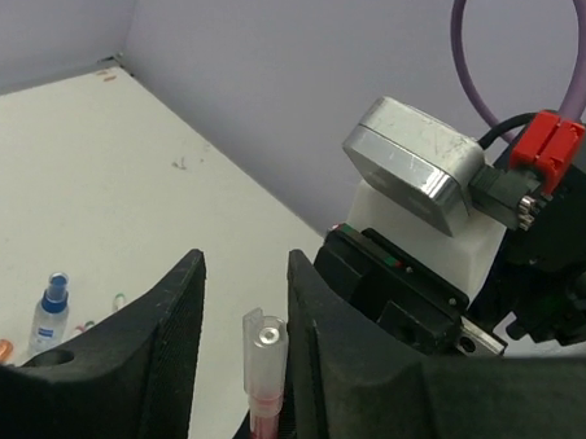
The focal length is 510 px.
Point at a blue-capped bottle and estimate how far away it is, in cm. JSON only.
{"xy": [51, 311], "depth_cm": 47.6}
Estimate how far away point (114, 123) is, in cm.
84.8
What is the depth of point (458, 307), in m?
0.184
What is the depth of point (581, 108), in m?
0.162
